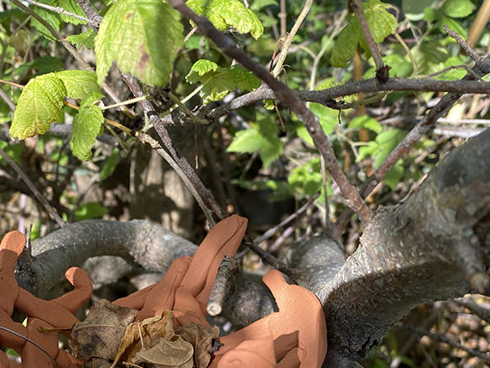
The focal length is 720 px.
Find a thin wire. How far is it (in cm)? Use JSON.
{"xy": [21, 337], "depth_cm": 49.7}
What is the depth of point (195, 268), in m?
0.536
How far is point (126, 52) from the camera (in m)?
0.426
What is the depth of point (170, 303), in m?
0.543
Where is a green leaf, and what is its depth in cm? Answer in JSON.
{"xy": [139, 37], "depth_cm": 42.6}
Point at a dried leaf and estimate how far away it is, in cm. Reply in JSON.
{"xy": [101, 331], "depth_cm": 51.8}
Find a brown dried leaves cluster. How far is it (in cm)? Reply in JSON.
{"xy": [135, 365], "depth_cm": 49.1}
